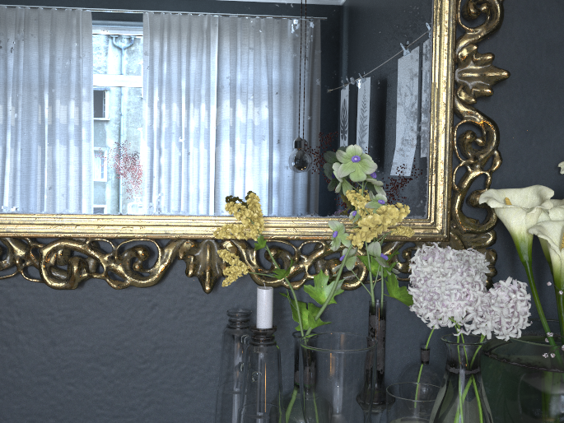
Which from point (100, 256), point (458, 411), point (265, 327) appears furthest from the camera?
point (100, 256)

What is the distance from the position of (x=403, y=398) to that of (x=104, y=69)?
2.42ft

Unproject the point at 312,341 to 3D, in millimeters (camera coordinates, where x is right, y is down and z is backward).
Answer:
(51, 216, -1209)

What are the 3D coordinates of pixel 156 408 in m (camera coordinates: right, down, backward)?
(-0.22, 0.35, -1.32)

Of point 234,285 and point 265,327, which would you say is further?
point 234,285

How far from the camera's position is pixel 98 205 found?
1.27 meters

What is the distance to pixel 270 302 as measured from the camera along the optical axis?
1.14m

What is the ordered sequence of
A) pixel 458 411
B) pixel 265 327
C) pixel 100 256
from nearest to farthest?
pixel 458 411 → pixel 265 327 → pixel 100 256

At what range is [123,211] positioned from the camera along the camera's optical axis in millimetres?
1273

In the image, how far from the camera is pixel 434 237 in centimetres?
130

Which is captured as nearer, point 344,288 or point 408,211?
point 408,211

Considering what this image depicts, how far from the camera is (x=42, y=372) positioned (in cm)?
130

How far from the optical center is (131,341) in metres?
1.31

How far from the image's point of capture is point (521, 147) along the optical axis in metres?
1.34

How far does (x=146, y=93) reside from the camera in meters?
1.26

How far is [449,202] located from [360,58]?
1.00ft

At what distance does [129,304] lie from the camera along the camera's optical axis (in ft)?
4.28

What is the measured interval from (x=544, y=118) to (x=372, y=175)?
1.16 feet

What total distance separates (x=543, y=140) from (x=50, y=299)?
939 millimetres

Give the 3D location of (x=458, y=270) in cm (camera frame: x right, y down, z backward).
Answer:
(23, 8, -93)

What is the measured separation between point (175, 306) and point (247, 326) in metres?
0.14

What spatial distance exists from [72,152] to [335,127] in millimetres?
458

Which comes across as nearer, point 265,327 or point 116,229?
point 265,327
